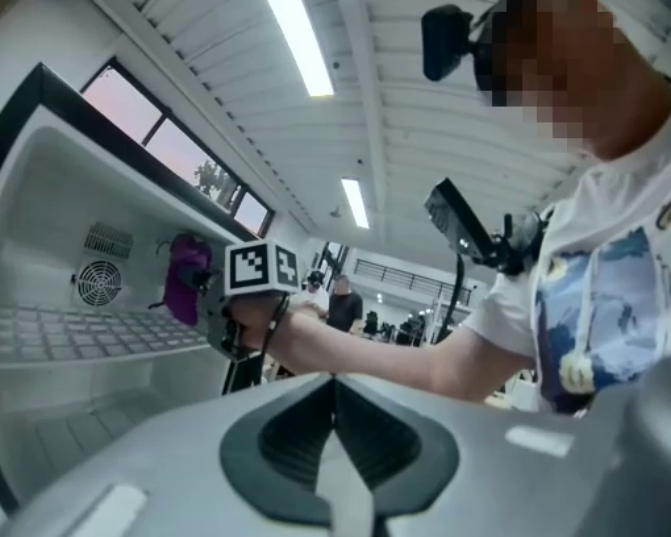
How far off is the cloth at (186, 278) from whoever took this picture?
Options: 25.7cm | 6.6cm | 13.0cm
25.7cm
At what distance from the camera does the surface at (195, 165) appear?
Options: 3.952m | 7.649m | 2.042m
2.042m
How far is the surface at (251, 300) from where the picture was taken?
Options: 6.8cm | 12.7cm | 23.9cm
23.9cm
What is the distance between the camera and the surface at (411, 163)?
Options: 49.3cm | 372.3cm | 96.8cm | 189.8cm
189.8cm
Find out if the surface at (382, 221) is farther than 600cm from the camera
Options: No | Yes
No
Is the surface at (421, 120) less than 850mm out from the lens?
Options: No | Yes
No
